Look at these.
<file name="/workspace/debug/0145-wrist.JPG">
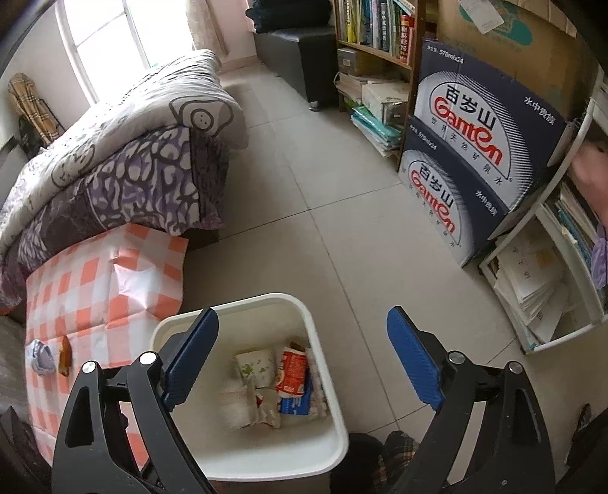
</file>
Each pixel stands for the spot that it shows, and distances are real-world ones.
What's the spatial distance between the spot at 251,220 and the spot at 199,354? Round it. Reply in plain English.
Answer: About 60 cm, straight-line.
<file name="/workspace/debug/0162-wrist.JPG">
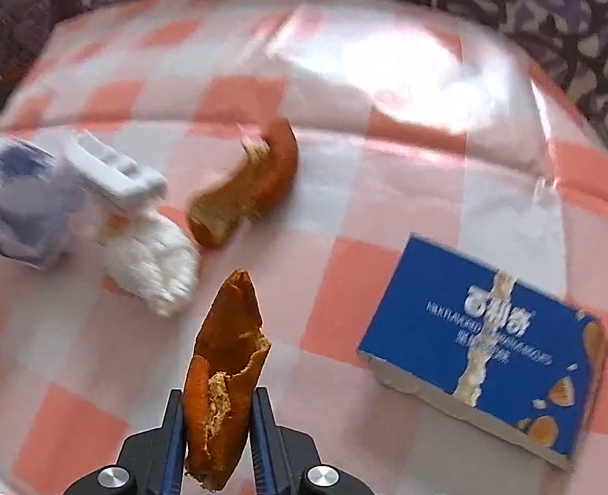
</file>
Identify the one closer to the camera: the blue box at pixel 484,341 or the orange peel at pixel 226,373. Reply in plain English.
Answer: The orange peel sits closer.
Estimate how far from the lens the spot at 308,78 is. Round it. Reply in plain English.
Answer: Looks like 24 cm.
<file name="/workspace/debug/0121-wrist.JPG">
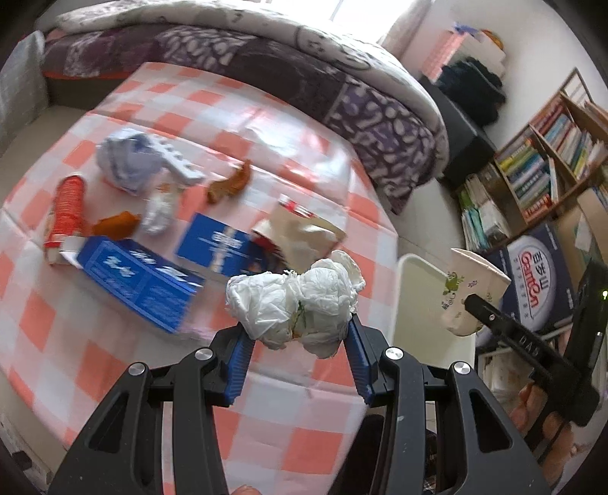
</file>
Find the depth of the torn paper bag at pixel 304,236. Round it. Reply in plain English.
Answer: Its depth is about 22 cm.
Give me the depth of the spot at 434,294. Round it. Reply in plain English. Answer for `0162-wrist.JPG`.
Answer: Estimated at 14 cm.
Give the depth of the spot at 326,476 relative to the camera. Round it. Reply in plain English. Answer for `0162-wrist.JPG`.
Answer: 7 cm.
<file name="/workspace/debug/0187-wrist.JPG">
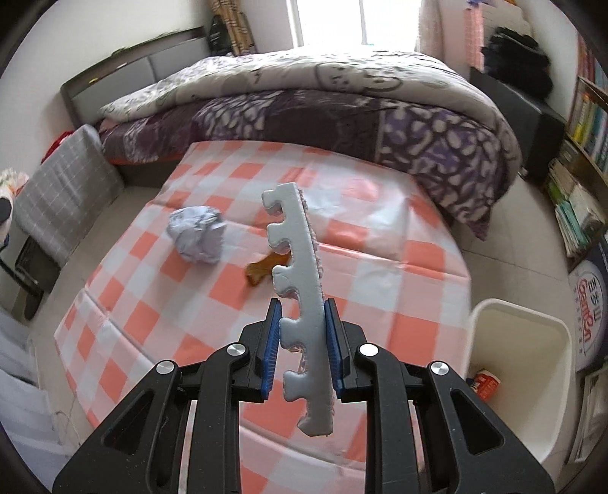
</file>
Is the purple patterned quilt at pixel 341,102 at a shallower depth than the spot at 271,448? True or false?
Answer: false
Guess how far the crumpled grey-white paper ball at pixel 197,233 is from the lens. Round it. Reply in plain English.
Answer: It's about 28 cm away.
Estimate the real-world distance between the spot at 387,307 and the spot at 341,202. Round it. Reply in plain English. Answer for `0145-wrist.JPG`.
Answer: Around 33 cm.
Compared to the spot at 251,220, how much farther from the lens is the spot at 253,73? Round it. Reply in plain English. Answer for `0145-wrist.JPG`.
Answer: Looks like 84 cm.
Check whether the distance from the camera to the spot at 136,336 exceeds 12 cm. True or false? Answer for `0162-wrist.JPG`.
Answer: true
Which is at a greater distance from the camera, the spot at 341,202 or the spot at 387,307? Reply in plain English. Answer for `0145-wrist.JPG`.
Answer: The spot at 341,202, it's more distant.
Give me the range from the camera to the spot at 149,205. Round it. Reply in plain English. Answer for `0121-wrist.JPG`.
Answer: 21 cm from the camera.
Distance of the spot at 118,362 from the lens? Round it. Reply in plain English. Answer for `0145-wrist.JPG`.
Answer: Depth: 23 cm.
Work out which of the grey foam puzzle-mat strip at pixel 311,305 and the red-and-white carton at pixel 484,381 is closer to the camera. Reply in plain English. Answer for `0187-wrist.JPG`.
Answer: Pretty sure it's the grey foam puzzle-mat strip.
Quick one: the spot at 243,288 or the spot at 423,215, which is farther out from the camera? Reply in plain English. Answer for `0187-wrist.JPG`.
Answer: The spot at 423,215 is farther.
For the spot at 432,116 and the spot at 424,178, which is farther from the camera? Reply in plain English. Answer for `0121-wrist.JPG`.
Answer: The spot at 424,178 is deeper.
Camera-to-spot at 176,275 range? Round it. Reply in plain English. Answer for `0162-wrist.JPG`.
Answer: 16 cm.
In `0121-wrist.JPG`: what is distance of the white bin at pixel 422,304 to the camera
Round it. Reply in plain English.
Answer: That's 42 cm.
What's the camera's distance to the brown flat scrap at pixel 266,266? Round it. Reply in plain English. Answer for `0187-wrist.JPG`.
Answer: Looks like 28 cm.
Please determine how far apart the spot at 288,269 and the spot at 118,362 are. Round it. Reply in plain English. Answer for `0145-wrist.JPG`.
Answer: roughly 43 cm
